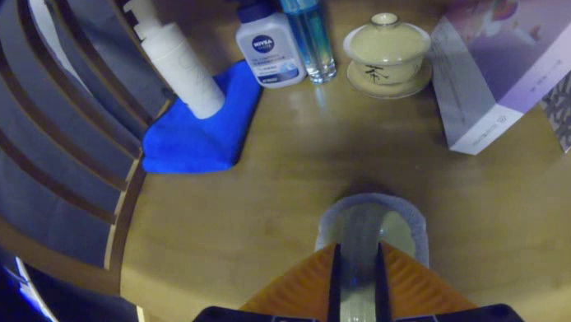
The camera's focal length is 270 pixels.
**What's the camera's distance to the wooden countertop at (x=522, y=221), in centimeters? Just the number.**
13.1

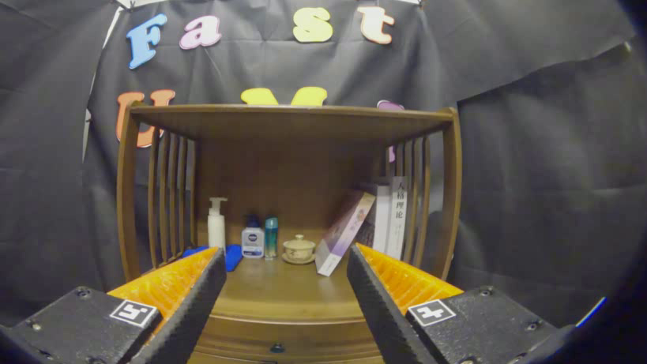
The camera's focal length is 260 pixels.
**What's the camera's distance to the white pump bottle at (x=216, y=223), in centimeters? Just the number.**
58.3

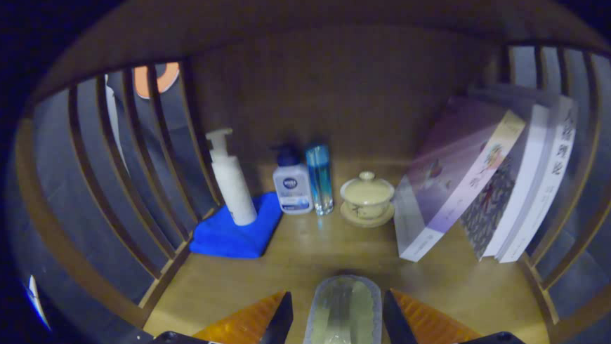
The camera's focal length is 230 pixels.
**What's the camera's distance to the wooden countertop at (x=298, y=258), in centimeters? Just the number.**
28.8

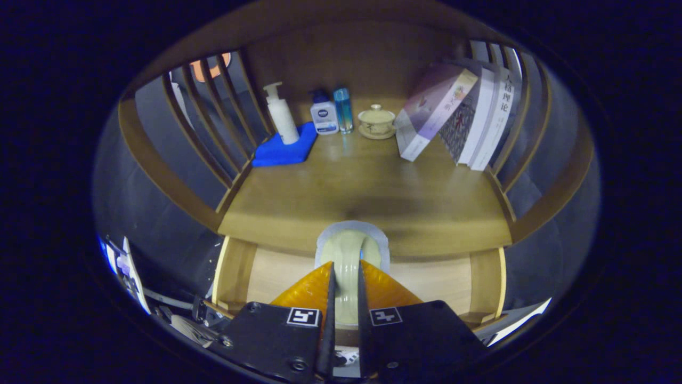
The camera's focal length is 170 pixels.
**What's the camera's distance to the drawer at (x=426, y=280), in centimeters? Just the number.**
24.6

